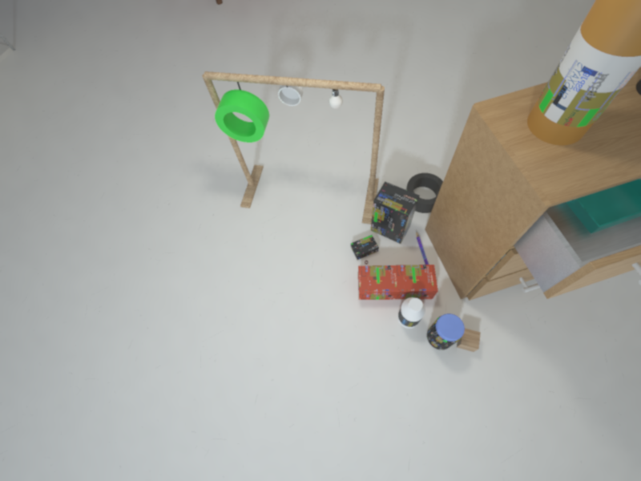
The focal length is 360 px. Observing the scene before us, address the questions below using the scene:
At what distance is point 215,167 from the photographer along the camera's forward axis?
1182 millimetres

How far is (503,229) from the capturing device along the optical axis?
0.642 m

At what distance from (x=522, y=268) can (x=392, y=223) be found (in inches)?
12.48

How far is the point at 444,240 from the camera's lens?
912 millimetres

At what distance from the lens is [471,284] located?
0.836m

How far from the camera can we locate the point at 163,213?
3.660 feet

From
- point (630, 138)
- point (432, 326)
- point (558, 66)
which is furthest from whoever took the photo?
point (432, 326)

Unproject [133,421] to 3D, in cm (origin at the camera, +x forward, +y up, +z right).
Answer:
(85.1, -43.2, -44.7)

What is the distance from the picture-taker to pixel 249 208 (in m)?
1.095

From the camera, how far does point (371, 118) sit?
1229 mm

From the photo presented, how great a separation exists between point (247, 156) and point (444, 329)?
0.816 meters

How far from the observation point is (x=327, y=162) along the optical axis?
1157 mm

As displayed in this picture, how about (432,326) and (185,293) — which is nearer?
(432,326)

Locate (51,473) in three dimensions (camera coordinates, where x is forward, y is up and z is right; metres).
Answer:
(0.815, -0.533, -0.615)

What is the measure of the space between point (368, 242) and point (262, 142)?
1.740ft

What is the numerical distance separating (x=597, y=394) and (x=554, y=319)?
176mm

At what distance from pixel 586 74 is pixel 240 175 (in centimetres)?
92.3

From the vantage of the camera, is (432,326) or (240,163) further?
(240,163)

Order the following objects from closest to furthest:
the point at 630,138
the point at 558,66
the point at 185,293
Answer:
the point at 558,66
the point at 630,138
the point at 185,293

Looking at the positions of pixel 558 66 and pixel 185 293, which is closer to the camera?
pixel 558 66

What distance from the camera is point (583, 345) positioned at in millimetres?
851

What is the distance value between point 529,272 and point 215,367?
2.608 feet

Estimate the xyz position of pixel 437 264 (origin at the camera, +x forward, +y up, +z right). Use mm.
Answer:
(971, -64, 320)
